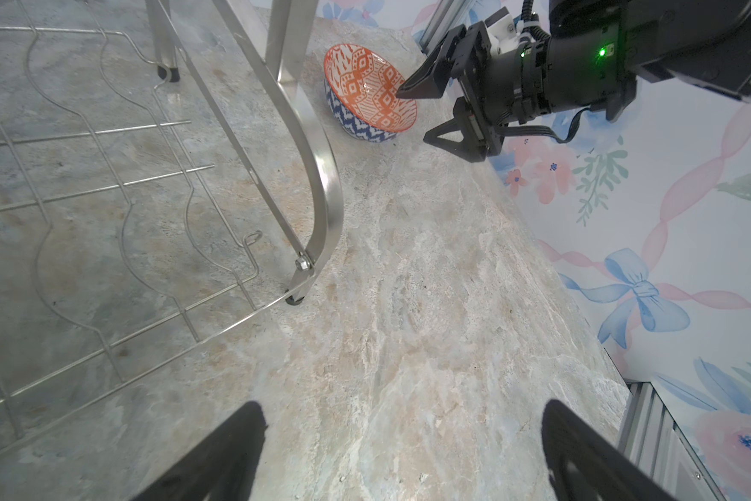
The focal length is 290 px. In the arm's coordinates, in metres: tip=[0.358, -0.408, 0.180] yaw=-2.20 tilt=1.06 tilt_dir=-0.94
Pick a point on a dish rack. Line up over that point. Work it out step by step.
Dish rack: at (86, 204)
Where the gripper would land: (295, 423)
Error right in the picture ≈ -0.168 m
Error up in the picture ≈ 0.127 m
Picture right, in the arm's axes = (cos(yaw), sin(yaw)) = (cos(-2.20), sin(-2.20)) = (-0.589, -0.808)
Picture up, in the arm's axes = (-sin(yaw), cos(yaw)) = (0.808, -0.589)
Move = error right × picture right + error up × picture up = -0.168 × (-0.589, -0.808) + 0.127 × (0.808, -0.589) = (0.202, 0.061) m
Target = tip + move = (0.358, -0.408) + (0.202, 0.061) = (0.560, -0.347) m
Distance to move = √(0.202² + 0.061²) = 0.211 m
Lined up already (within 0.02 m)? 0.211 ≥ 0.02, so no
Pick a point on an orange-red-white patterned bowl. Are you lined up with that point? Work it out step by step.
Orange-red-white patterned bowl: at (363, 81)
Where the gripper would land: (295, 423)
Error right in the picture ≈ 0.014 m
Error up in the picture ≈ 0.361 m
Picture right, in the arm's axes = (cos(yaw), sin(yaw)) = (cos(-2.20), sin(-2.20)) = (-0.589, -0.808)
Picture up, in the arm's axes = (-sin(yaw), cos(yaw)) = (0.808, -0.589)
Move = error right × picture right + error up × picture up = 0.014 × (-0.589, -0.808) + 0.361 × (0.808, -0.589) = (0.283, -0.224) m
Target = tip + move = (0.358, -0.408) + (0.283, -0.224) = (0.641, -0.632) m
Distance to move = √(0.283² + (-0.224)²) = 0.361 m
Lined up (within 0.02 m)? 0.361 ≥ 0.02, so no
